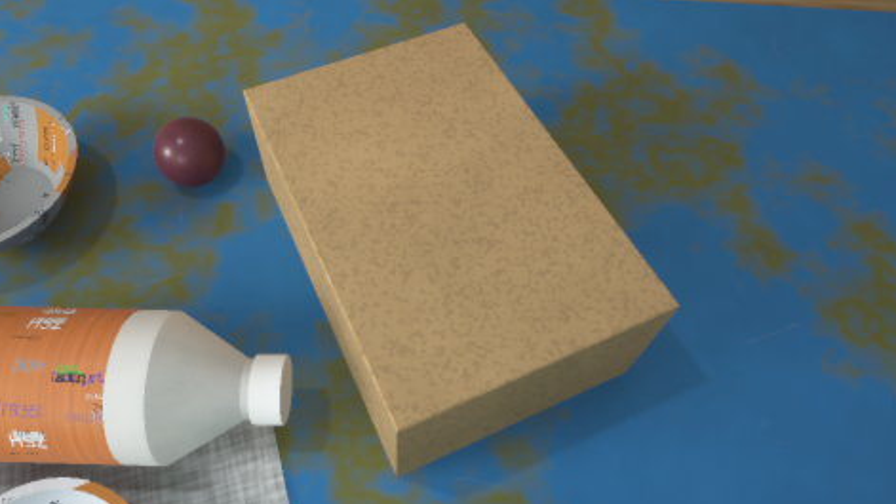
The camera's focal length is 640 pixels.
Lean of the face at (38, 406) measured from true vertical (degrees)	55°
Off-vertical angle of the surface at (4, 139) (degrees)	37°
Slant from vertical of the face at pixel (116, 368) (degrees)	82°
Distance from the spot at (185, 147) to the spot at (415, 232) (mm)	151 millimeters
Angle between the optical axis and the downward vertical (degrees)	32°
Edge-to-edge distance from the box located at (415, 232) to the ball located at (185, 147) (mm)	22 millimeters
